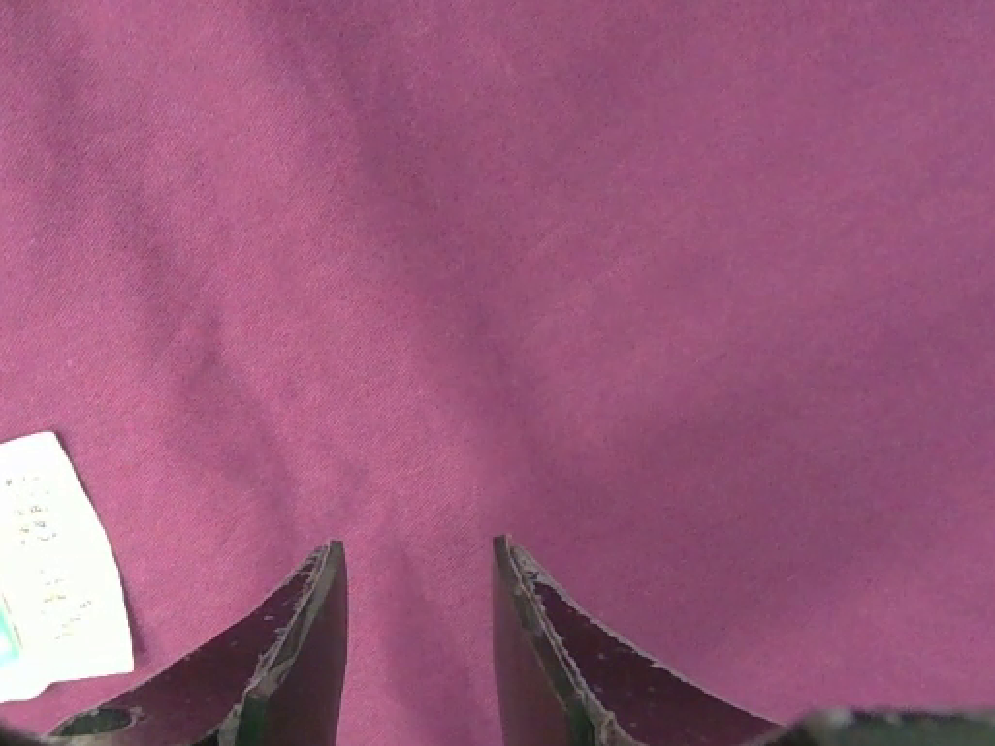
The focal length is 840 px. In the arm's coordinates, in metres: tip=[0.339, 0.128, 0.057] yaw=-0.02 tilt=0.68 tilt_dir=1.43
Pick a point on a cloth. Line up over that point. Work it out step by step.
Cloth: at (718, 291)
Spot straight below the gripper: (400, 495)
Offset right in the image ≈ 0.073 m
Offset up in the image ≈ 0.046 m
Image right, in the arm's axes = (cos(yaw), sin(yaw)) = (cos(-0.02), sin(-0.02)) = (1.000, -0.020)
Image up, in the arm's axes = (-sin(yaw), cos(yaw)) = (0.020, 1.000)
Move = offset right × image right + offset up × image up = 0.073 × (1.000, -0.020) + 0.046 × (0.020, 1.000) = (0.074, 0.045) m
New position = tip + move = (0.339, 0.128) + (0.074, 0.045) = (0.413, 0.173) m
Length of the move = √(0.074² + 0.045²) = 0.087 m
Lined up before moving (within 0.02 m)? 0.087 ≥ 0.02, so no
